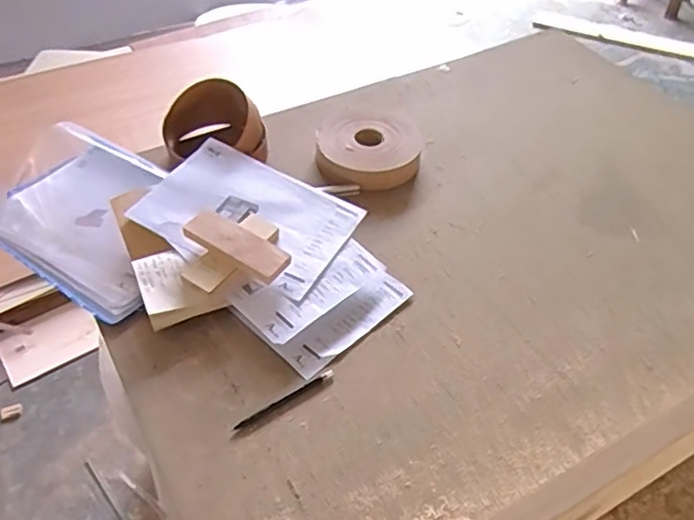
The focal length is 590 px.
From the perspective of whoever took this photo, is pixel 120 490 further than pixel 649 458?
Yes

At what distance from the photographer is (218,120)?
110.1cm

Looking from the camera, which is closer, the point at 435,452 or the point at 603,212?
the point at 435,452

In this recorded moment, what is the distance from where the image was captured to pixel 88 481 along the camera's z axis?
4.901 ft

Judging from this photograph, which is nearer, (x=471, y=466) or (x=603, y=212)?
(x=471, y=466)

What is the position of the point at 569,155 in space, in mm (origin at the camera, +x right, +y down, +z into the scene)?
(425, -199, 1114)

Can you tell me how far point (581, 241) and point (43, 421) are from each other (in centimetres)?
141.2

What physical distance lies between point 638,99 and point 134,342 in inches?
44.95

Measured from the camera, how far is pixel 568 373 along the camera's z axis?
2.544 ft

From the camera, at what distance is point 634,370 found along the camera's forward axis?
0.780 m

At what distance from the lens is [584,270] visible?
3.004ft

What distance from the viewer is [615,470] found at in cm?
56.7

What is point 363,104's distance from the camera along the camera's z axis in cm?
118.7

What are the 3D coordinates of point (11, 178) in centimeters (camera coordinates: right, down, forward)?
(-55.5, -13.6, 101.3)

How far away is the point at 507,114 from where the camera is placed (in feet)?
3.926

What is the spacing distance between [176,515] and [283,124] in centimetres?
72.0

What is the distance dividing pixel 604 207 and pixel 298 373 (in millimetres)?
619

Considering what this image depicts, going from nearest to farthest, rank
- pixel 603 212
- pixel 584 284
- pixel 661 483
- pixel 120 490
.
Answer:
pixel 661 483, pixel 584 284, pixel 603 212, pixel 120 490

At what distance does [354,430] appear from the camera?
712 millimetres

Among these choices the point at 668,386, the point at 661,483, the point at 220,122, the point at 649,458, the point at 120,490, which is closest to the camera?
the point at 649,458

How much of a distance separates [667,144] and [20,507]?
5.456 feet

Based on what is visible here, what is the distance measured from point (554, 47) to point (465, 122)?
452mm

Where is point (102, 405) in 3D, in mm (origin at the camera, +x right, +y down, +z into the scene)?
(-646, 385, 1606)
